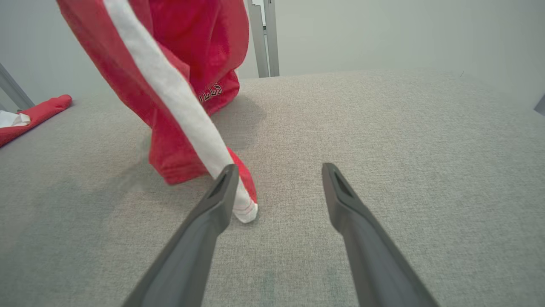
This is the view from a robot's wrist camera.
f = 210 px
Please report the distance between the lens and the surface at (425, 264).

about 155 millimetres

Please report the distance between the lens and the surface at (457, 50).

about 659 millimetres

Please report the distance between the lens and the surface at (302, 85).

about 387 millimetres

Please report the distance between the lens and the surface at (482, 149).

about 228 millimetres

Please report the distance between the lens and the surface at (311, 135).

about 264 millimetres

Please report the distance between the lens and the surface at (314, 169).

about 225 millimetres

